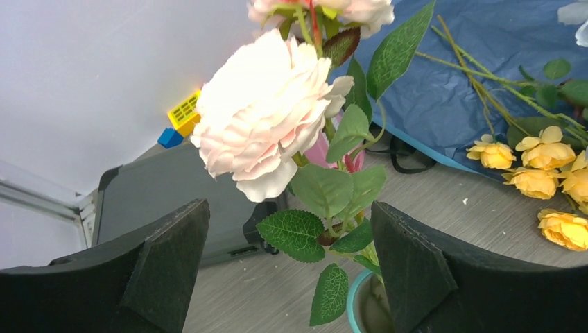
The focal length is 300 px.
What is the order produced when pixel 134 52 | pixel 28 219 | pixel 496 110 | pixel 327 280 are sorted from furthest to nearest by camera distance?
1. pixel 28 219
2. pixel 134 52
3. pixel 496 110
4. pixel 327 280

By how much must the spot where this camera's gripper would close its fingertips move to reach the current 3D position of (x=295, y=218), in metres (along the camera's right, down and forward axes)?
(0.004, 0.013, 0.038)

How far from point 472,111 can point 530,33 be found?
184 millimetres

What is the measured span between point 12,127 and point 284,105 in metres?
0.676

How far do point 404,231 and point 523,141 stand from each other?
40.2cm

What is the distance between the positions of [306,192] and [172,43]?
57.2 centimetres

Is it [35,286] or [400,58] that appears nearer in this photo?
[35,286]

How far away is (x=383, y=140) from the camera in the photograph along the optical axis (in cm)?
52.8

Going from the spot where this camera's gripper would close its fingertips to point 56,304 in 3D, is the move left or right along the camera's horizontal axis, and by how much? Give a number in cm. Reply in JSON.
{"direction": "left", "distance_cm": 4.0}

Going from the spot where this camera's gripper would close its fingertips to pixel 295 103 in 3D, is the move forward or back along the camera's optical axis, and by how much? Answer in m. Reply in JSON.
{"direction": "back", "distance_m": 0.034}

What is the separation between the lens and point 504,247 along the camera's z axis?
40.6 cm

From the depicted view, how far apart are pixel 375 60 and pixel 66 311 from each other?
15.7 centimetres

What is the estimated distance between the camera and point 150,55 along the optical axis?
594mm

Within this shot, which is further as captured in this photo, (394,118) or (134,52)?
(134,52)

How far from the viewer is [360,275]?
0.246 metres

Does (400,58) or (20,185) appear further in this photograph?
(20,185)

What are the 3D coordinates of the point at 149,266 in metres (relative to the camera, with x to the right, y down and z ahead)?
(-0.042, 0.029, 0.087)

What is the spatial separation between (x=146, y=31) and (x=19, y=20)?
179 millimetres

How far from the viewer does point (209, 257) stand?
455 millimetres

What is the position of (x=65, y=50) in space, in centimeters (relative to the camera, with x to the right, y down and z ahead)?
(-39.6, -20.3, 51.3)

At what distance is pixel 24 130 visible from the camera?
0.561 meters

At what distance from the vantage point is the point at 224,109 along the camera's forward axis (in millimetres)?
121

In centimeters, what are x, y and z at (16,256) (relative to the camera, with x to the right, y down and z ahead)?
(-51.0, 16.4, 54.7)

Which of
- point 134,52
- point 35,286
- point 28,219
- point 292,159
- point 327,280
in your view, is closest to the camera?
point 35,286

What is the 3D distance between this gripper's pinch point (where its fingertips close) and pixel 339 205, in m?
0.033

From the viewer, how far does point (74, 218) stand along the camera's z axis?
0.710m

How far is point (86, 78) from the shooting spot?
55.9 cm
